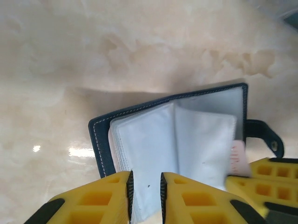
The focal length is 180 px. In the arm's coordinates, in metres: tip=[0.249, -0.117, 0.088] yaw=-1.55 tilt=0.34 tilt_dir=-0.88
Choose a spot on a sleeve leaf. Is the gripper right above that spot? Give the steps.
Sleeve leaf: pixel (140, 159)
Where the gripper would land: (129, 142)
Gap right in the image ≈ 0.009 m
Gap up in the image ≈ -0.017 m
Image right, in the arm's axes = (cos(yaw), sin(yaw)) = (cos(-1.55), sin(-1.55)) = (0.021, -1.000)
Image up, in the arm's axes = (-sin(yaw), cos(yaw)) = (1.000, 0.021)
Move = gap right × image right + gap up × image up = 0.009 × (0.021, -1.000) + (-0.017) × (1.000, 0.021) = (-0.017, -0.009) m
Goal = tip + move = (0.249, -0.117) + (-0.017, -0.009) = (0.232, -0.126) m
Length of the move = √((-0.017)² + (-0.009)²) = 0.019 m
Lined up (within 0.02 m)? 0.019 < 0.02, so yes
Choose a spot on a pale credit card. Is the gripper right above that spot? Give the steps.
Pale credit card: pixel (238, 158)
Where the gripper would land: (129, 142)
Gap right in the image ≈ 0.082 m
Gap up in the image ≈ -0.013 m
Image right, in the arm's axes = (cos(yaw), sin(yaw)) = (cos(-1.55), sin(-1.55)) = (0.021, -1.000)
Image up, in the arm's axes = (-sin(yaw), cos(yaw)) = (1.000, 0.021)
Move = gap right × image right + gap up × image up = 0.082 × (0.021, -1.000) + (-0.013) × (1.000, 0.021) = (-0.011, -0.082) m
Goal = tip + move = (0.249, -0.117) + (-0.011, -0.082) = (0.238, -0.199) m
Length of the move = √((-0.011)² + (-0.082)²) = 0.083 m
Lined up (within 0.02 m)? 0.083 ≥ 0.02, so no
